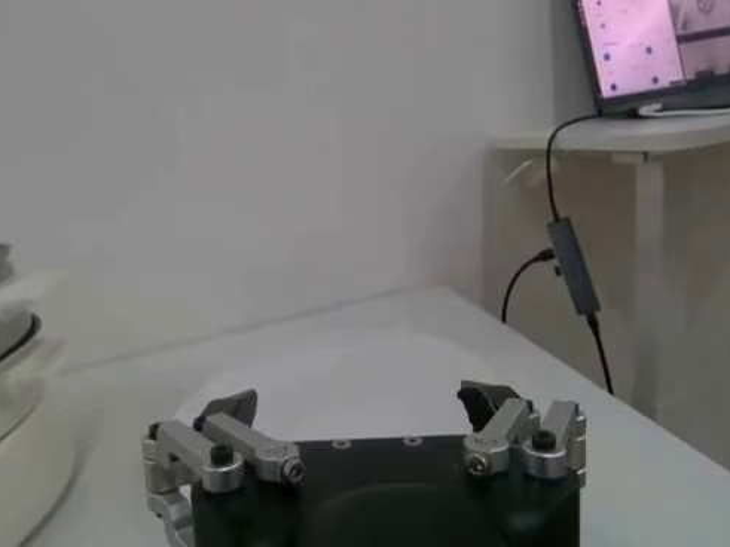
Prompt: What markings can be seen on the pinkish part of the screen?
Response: Small dark dots

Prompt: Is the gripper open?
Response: Yes, its two fingers are spread apart.

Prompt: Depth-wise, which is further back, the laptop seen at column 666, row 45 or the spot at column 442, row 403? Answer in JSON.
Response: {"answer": "laptop seen at column 666, row 45"}

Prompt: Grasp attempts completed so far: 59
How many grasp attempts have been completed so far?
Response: 59 grasp attempts

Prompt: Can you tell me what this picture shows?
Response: A black and silver robot gripper is held over a white surface beside a pale wall, with a lit screen on a shelf or desk at the upper right and cables hanging below it.

